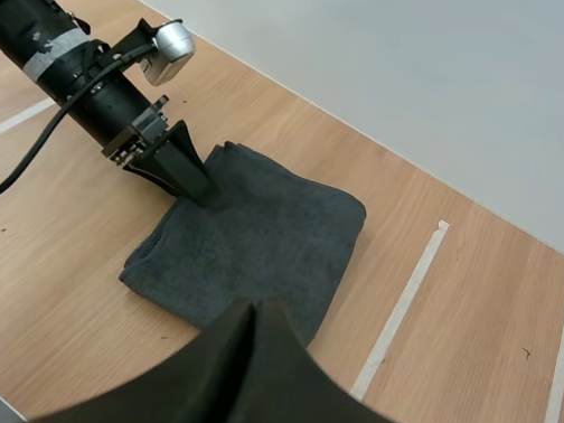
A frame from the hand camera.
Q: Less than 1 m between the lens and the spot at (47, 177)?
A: yes
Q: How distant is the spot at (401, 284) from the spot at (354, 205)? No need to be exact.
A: approx. 0.10 m
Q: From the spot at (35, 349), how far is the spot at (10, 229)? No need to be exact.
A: approx. 0.12 m
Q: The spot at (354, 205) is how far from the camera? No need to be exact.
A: approx. 0.47 m
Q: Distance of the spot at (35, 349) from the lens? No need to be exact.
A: approx. 0.35 m
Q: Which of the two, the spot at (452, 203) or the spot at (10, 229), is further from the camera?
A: the spot at (452, 203)
